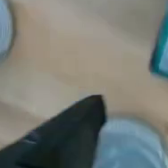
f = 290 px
Question: Please tell me the depth of the surface at [26, 95] as seen from the camera.
A. 14.1 centimetres B. 7.5 centimetres C. 26.6 centimetres
Answer: C.

Question: Between the surface at [17, 104] and the surface at [127, 75], what's the distance?
A. 5.9 centimetres B. 10.3 centimetres C. 31.1 centimetres D. 17.9 centimetres
Answer: B.

Question: please estimate depth for the surface at [93, 47]
A. 95.8 centimetres B. 11.2 centimetres C. 22.9 centimetres D. 46.9 centimetres
Answer: C.

Question: Looking at this photo, what's the depth of the surface at [90, 17]?
A. 6.4 centimetres B. 40.7 centimetres C. 22.0 centimetres D. 11.9 centimetres
Answer: C.

